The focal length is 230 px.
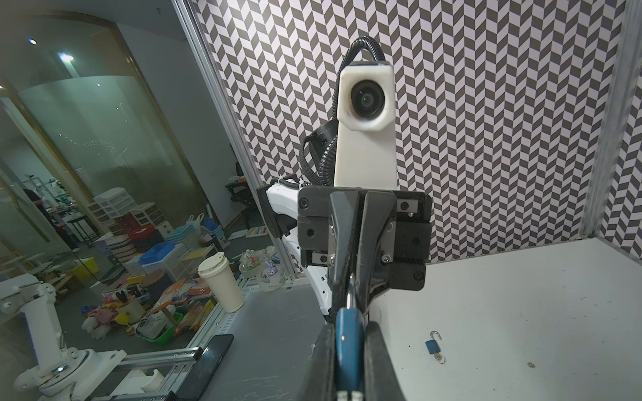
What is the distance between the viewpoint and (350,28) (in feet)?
1.774

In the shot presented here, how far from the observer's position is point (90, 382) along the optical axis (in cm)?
61.0

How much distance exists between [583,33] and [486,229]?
19.78 inches

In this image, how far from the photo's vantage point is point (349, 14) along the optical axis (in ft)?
1.740

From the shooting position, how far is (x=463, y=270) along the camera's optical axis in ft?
2.228

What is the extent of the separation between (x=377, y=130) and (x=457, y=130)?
0.582 metres

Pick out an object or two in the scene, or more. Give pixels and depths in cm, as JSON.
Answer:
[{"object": "held blue padlock", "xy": [345, 339], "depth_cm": 7.5}]

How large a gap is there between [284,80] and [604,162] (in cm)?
88.4

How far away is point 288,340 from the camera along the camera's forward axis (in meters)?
0.614

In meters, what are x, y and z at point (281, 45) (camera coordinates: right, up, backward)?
(-0.159, 0.396, -0.563)

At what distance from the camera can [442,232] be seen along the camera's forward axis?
0.753 meters

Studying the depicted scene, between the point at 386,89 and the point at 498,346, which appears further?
the point at 498,346

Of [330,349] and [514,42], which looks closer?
[330,349]

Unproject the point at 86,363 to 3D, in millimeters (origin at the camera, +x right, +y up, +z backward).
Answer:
(-723, -391, -624)

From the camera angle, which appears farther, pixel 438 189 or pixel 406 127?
pixel 438 189

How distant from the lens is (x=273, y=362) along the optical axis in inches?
22.43

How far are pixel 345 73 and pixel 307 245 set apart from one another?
0.363 ft

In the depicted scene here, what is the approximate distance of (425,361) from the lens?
0.489 meters
